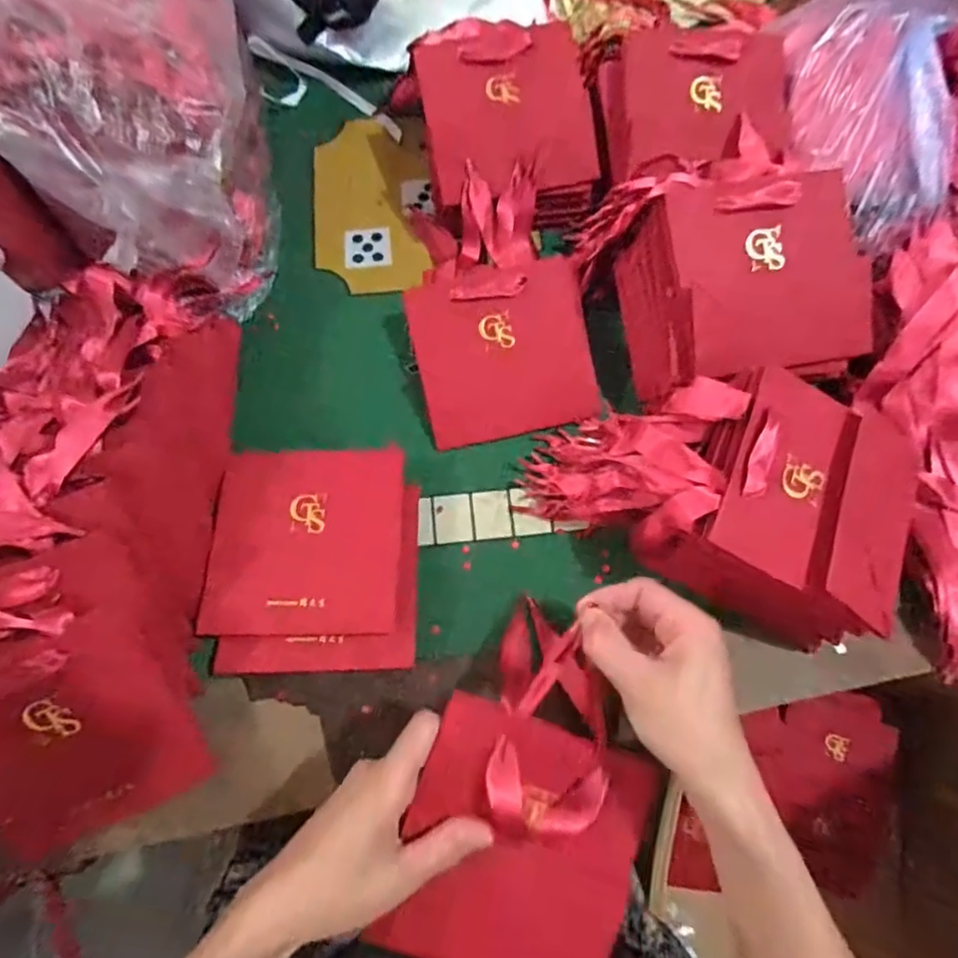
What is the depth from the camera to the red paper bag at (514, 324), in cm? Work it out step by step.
Opposite edges: (467, 164), (520, 435)
Real span parallel to the image plane ≈ 23.9 cm
Span in pixels = sqrt((520 - 467)^2 + (435 - 164)^2) = 276 px
Focal length ≈ 580 px
Distance = focal length * real span / span in pixels = 580 * 23.9 / 276 = 50.2 cm
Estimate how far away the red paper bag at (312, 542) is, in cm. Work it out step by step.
Opposite edges: (211, 542), (401, 542)
Real span parallel to the image plane ≈ 14.2 cm
Span in pixels = 401 - 211 = 190 px
Distance = focal length * real span / span in pixels = 580 * 14.2 / 190 = 43.3 cm
